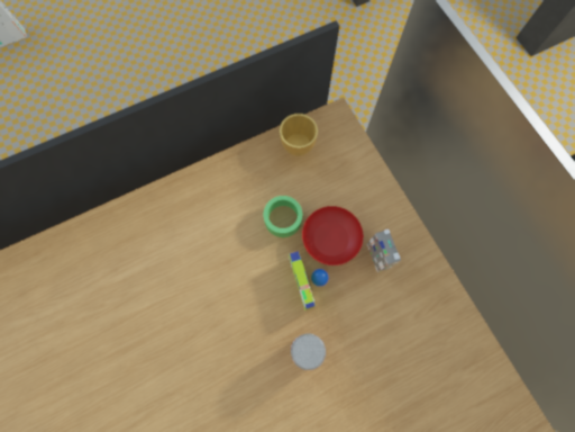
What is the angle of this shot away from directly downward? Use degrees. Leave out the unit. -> 17
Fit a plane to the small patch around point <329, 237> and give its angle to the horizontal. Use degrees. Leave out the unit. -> 0
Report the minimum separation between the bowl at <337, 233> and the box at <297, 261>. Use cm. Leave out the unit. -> 2
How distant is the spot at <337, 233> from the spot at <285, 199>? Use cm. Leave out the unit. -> 16
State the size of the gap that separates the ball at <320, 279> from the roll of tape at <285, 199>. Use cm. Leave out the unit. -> 11
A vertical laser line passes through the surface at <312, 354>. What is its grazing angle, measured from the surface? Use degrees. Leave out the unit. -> 90
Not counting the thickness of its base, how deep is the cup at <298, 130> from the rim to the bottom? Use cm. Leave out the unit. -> 7
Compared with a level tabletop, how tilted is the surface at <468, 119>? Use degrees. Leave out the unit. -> 90
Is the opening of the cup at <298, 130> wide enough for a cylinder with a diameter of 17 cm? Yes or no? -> no
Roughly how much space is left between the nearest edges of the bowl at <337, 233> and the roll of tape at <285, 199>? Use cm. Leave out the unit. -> 1
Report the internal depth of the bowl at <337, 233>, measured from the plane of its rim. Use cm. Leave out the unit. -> 4
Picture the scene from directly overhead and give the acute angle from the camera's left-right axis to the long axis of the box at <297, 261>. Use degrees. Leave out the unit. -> 73
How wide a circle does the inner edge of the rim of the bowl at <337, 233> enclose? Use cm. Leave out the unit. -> 15
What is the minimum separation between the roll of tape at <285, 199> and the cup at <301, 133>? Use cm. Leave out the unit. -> 12
